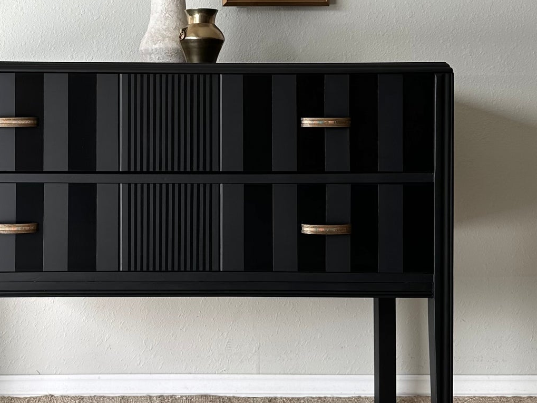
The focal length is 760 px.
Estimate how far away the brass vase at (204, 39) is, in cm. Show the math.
Edges: (201, 8), (201, 63)
Real size ≈ 12.4 cm
Size in pixels = 63 − 8 = 55 px
Distance = focal length × real size / size in pixels = 760 × 12.4 / 55 = 171.3 cm
